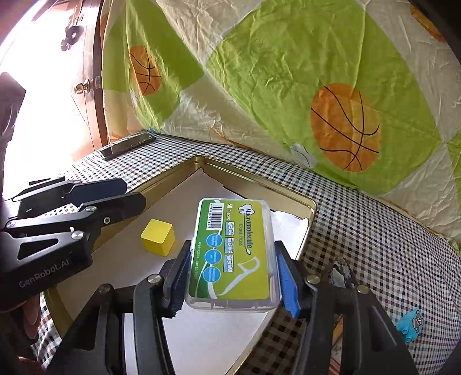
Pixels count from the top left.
How wide must the gripper open to fit around the green label? Answer: 4.2 cm
